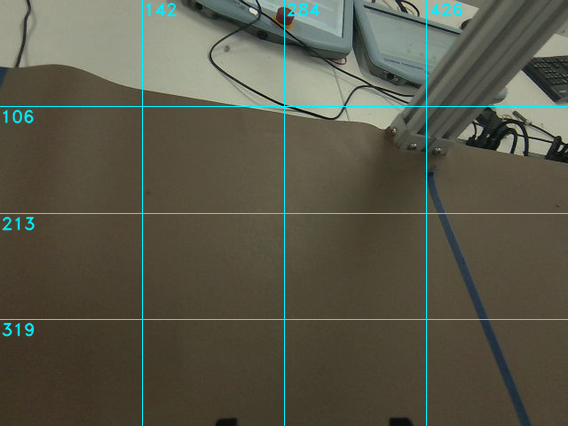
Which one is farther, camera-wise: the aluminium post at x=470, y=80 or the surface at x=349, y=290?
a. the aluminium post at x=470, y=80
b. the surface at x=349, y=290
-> a
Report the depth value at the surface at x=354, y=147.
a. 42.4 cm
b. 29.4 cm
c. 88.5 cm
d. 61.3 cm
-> a
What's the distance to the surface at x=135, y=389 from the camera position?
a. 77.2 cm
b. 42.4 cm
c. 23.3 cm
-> c
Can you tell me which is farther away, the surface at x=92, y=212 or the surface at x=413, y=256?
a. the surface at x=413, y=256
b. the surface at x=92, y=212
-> a
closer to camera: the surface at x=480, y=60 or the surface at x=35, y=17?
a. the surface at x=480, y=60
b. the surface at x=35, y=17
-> a
